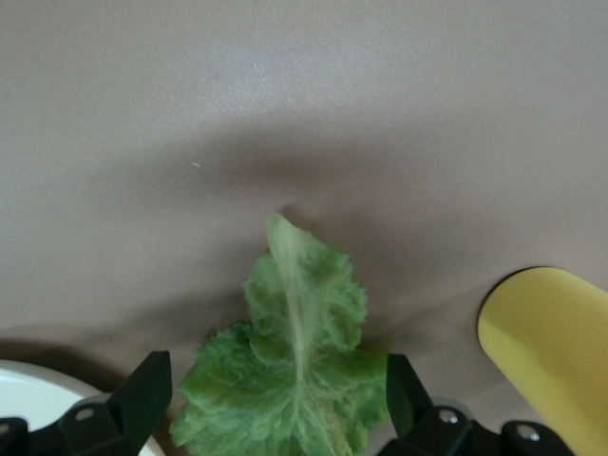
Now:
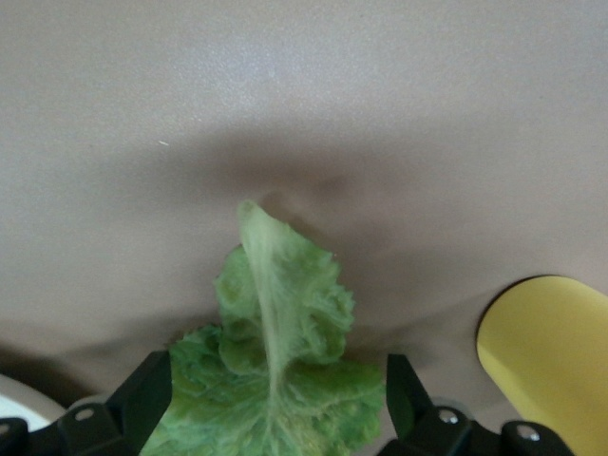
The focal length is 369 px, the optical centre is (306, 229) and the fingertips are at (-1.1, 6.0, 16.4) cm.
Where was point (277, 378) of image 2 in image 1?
[303, 366]
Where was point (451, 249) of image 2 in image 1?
[452, 246]
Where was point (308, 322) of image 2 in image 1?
[328, 316]
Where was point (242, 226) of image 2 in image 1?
[271, 235]
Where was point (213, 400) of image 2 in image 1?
[245, 388]
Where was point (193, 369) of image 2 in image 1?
[226, 362]
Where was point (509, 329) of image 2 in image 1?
[506, 315]
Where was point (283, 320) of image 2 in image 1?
[307, 315]
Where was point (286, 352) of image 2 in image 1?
[310, 343]
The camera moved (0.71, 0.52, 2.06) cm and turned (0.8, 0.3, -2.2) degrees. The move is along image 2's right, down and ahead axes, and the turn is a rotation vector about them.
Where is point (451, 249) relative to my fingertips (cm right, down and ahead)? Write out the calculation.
In image 1: (452, 246)
Lens distortion: small
Without the rotation = (452, 246) rotated by (-0.8, -0.3, 2.2) degrees = (449, 257)
Shift in y = 257 − 249 = 8 px, too small to triangulate
Depth ≈ 16.9 cm
Right of the camera = (x − centre x) × depth / focal length = (451 − 306) × 16.9 / 369 = 6.6 cm
Down from the camera = (y − centre y) × depth / focal length = (249 − 229) × 16.9 / 369 = 0.9 cm
From the fingertips = (right, down, depth) − fingertips = (6.6, 0.9, 16.9) − (-1.1, 6.0, 16.4) = (7.7, -5.1, 0.5) cm
Between the fingers? no
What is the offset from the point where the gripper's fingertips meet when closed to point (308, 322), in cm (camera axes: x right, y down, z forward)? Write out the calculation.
In image 1: (328, 316)
Lens distortion: small
Without the rotation = (328, 316) rotated by (-0.8, -0.3, 2.2) degrees = (323, 322)
Shift in x = 323 − 308 = 15 px
Pixels from centre = 323 − 306 = 17 px
Depth = (focal length × move right − pixels from centre × move ahead) / shift = (369 × 0.71 − 17 × 2.06) / 15 = (261.99 − 35.02) / 15 = 226.97 / 15 = 15.1 cm
Right of the camera = (x − centre x) × depth / focal length = (308 − 306) × 15.1 / 369 = 0.1 cm
Down from the camera = (y − centre y) × depth / focal length = (322 − 229) × 15.1 / 369 = 3.8 cm
From the fingertips = (right, down, depth) − fingertips = (0.1, 3.8, 15.1) − (-1.1, 6.0, 16.4) = (1.2, -2.2, -1.3) cm
Between the fingers? no
